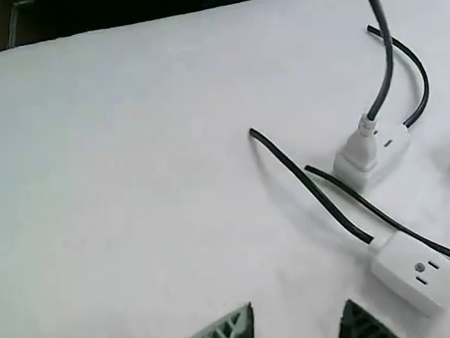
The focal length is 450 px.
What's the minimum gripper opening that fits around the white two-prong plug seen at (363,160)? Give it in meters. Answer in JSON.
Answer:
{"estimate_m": 0.031}
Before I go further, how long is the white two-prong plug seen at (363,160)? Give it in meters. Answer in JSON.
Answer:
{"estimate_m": 0.045}
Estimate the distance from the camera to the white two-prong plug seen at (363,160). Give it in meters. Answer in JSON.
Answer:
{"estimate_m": 0.265}
